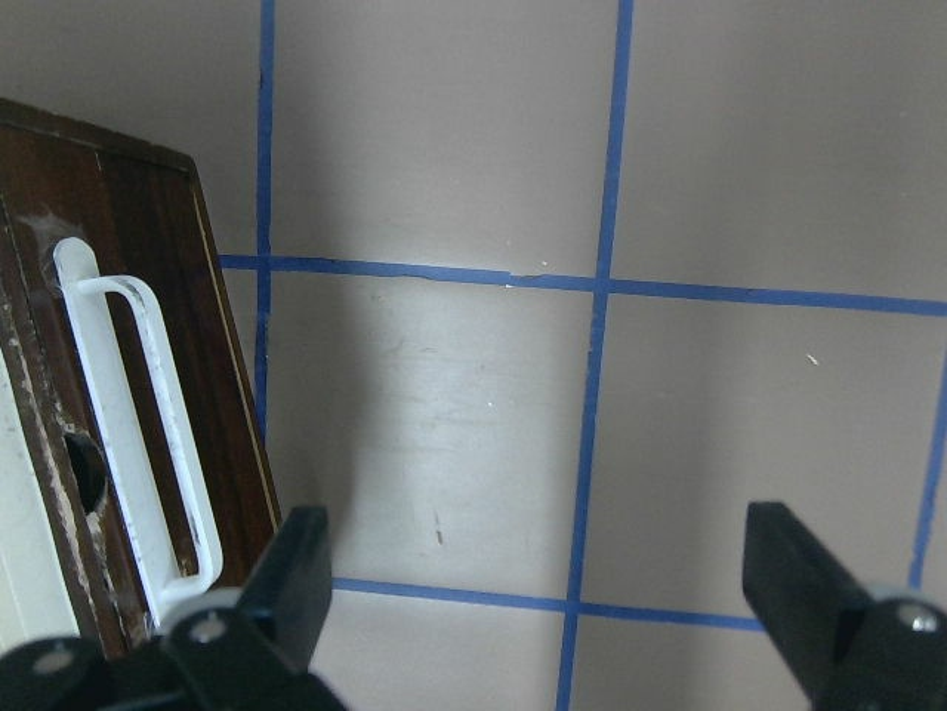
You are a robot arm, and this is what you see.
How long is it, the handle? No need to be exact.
6in
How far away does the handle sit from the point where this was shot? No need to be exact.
13in
